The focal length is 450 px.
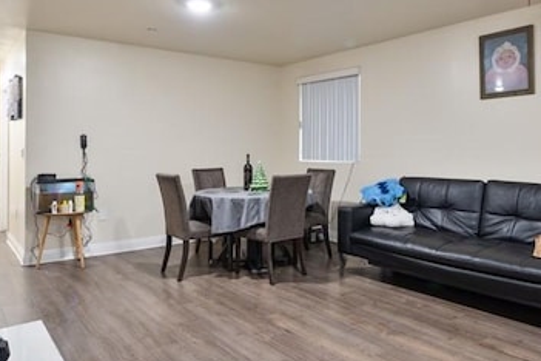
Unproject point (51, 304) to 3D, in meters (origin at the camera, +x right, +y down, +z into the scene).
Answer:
(-1.63, 0.92, 3.70)

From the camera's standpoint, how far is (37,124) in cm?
490

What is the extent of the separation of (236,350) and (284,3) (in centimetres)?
270

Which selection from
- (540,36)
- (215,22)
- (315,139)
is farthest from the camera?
(315,139)

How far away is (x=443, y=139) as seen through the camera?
4.35 m

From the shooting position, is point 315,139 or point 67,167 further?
point 315,139

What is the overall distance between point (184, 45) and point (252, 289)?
3054mm

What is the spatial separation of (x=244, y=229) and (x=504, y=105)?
2.63 m

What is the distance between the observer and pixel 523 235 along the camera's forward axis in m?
3.42

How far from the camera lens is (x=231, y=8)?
3.89 meters

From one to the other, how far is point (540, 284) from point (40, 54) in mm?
5008

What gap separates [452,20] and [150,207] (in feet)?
13.2

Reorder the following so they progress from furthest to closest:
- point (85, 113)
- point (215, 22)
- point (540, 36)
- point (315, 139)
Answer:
1. point (315, 139)
2. point (85, 113)
3. point (215, 22)
4. point (540, 36)

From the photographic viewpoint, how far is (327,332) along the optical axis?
117 inches

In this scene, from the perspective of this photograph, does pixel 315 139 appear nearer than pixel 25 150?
No

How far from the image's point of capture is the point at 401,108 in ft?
15.6

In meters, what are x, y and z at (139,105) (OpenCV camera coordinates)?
(-1.54, -0.91, 5.50)

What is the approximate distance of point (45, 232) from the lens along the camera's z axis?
4817 mm

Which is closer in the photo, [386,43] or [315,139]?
[386,43]

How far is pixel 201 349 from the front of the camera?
2814 mm

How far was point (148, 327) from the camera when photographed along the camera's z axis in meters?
3.17

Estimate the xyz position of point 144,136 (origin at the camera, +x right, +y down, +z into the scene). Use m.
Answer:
(-1.49, -0.55, 5.56)

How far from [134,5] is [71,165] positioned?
2.06 metres
